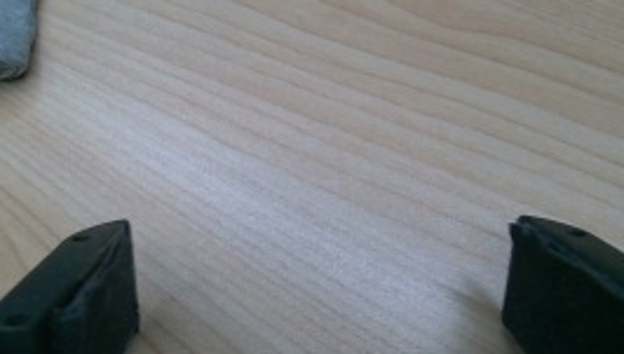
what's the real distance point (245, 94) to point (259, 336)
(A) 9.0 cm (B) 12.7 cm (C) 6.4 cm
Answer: C
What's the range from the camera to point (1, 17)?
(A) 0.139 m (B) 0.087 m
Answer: A
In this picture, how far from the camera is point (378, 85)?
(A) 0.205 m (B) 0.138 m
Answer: B
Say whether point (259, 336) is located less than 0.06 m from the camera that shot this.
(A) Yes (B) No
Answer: B
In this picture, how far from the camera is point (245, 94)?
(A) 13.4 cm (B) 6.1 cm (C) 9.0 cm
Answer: A
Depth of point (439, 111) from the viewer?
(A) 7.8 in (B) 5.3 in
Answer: B
